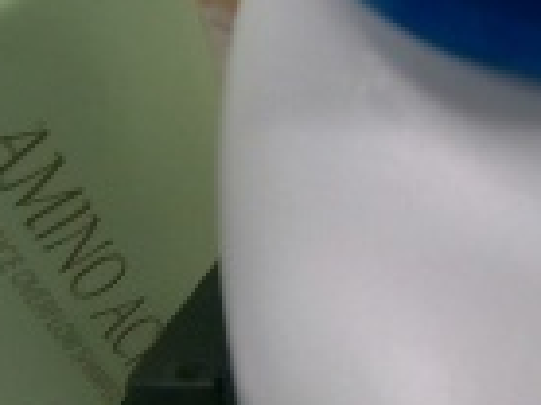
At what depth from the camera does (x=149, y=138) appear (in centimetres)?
12.1

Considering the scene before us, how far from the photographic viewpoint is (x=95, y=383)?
0.13m

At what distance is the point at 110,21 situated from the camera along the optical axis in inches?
4.30

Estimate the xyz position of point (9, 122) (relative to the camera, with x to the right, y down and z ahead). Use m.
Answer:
(-0.028, -0.009, 0.105)

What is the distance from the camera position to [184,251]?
0.13m

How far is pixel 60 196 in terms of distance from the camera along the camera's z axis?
0.11 metres

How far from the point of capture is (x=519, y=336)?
5.8 centimetres

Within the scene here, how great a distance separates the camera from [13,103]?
0.339 feet

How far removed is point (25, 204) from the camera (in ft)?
0.37

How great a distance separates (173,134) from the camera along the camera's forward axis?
0.12 metres
